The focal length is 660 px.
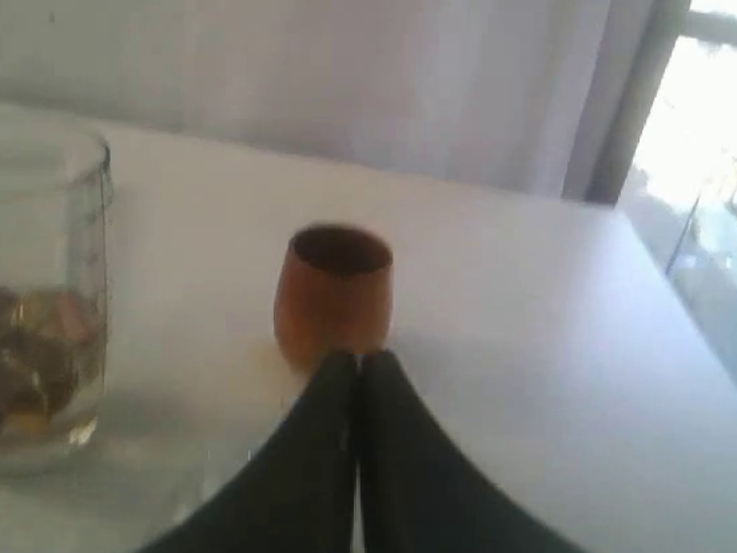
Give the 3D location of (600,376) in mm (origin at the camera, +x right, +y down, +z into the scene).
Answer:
(161, 69, 469)

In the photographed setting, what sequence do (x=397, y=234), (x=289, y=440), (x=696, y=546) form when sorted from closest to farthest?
(x=289, y=440), (x=696, y=546), (x=397, y=234)

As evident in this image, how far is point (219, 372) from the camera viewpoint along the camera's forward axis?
41.3cm

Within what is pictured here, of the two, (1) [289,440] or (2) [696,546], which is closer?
(1) [289,440]

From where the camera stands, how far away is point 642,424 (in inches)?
17.07

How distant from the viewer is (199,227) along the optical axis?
561 mm

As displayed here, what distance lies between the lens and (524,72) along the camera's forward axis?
743 millimetres

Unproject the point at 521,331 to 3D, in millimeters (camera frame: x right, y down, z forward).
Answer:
(114, 41, 500)

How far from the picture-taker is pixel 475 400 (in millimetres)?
427

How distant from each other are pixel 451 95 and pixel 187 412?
51.5 centimetres

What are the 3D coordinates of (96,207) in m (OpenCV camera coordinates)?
(-0.121, -0.031, 0.291)

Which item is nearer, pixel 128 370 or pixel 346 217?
pixel 128 370

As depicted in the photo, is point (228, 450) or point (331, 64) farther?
point (331, 64)

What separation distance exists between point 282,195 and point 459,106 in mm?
257

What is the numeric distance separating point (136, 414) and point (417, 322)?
207mm

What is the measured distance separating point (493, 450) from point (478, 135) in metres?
0.479

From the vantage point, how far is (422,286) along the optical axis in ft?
1.753

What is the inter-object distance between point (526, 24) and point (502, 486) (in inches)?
20.90

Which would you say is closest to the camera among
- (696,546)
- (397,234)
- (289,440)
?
(289,440)

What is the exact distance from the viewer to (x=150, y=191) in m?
0.604

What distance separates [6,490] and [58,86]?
0.579 metres

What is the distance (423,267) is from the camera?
0.560m

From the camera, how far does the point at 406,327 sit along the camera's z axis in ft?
1.578
